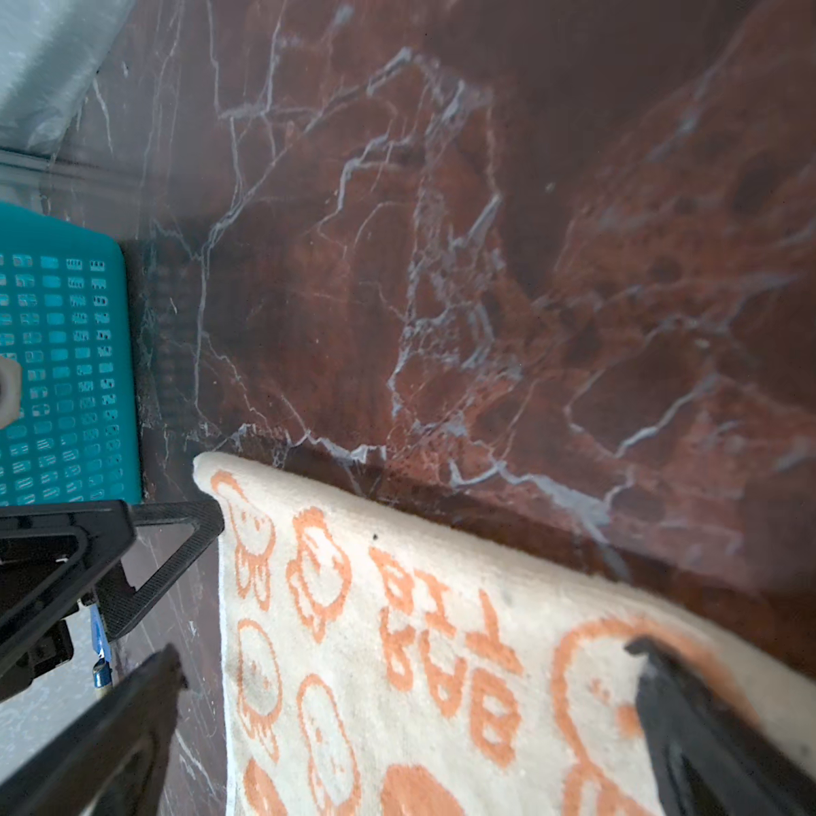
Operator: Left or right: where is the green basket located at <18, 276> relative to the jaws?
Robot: left
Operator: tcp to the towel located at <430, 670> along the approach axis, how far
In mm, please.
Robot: 31 millimetres
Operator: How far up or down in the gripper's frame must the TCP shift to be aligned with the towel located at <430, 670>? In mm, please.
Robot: down by 42 millimetres
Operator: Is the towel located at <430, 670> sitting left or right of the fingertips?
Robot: right
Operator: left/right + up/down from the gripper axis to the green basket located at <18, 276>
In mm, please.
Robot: left by 220 millimetres, up by 32 millimetres
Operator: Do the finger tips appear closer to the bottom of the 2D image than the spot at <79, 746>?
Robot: no
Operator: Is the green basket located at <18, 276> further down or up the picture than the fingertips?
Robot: up
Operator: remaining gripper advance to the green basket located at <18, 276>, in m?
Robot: 0.213 metres
